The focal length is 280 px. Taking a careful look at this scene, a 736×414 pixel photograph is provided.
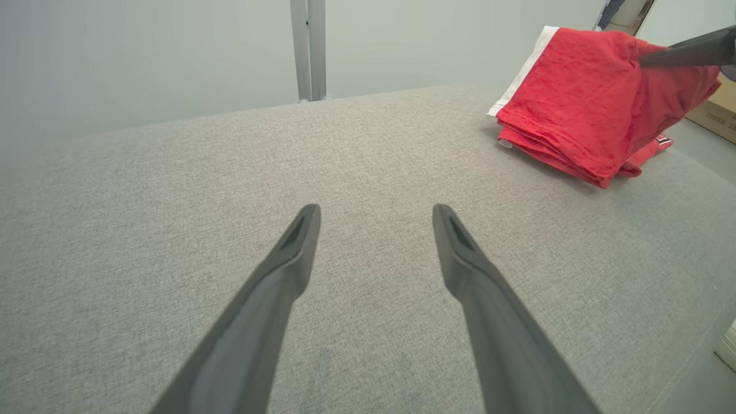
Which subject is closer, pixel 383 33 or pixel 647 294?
pixel 647 294

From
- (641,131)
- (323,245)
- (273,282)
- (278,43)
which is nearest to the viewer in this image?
(273,282)

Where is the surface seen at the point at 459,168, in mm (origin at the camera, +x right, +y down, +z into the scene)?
(100, -32, 305)

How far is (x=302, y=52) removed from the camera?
25.31 inches

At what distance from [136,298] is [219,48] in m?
0.556

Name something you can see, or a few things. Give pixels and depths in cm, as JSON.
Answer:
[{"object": "grey post", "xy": [303, 54], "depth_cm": 64.9}, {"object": "garment", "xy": [598, 98], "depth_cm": 29.2}]

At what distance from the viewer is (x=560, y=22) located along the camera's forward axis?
3.029 ft

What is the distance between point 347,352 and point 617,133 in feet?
1.099

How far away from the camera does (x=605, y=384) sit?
177 mm

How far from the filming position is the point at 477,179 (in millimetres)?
293

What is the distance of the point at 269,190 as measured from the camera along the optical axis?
254 mm

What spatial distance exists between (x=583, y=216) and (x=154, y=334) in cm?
36.7

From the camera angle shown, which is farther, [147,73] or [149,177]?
[147,73]

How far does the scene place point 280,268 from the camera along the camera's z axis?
76mm

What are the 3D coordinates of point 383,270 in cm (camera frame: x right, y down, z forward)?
(1.2, 5.4, 20.6)

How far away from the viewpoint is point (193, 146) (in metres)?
0.304

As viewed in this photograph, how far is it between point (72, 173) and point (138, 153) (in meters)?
0.059

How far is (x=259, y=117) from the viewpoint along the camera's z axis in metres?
0.375
